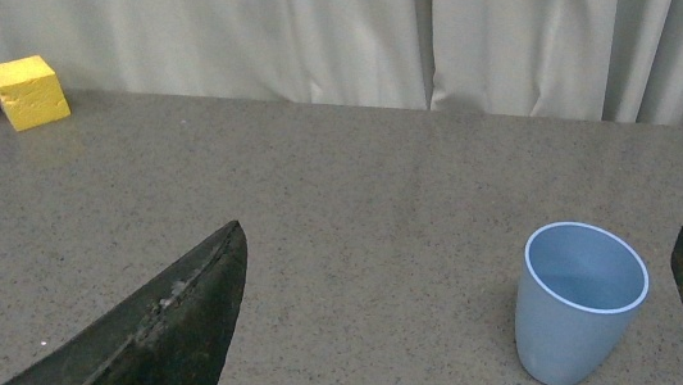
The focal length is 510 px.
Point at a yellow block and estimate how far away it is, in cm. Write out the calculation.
Pixel: (32, 93)
Endpoints: (21, 59), (40, 125)
Size in pixels = √((40 - 21)² + (125 - 59)²) = 69 px
Physical size ≈ 8.2 cm
Depth = focal length · physical size / size in pixels = 510 · 8.2 / 69 = 60.6 cm
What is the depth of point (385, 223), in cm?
50.2
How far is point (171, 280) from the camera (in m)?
0.08
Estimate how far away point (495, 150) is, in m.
0.63
